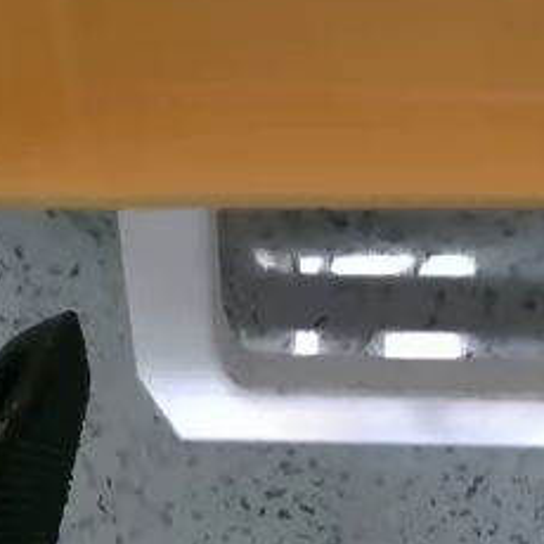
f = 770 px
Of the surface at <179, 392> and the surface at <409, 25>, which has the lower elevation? the surface at <409, 25>
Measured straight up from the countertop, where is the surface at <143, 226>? 0.034 m
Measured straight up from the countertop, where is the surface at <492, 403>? 0.032 m
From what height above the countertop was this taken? 0.156 m
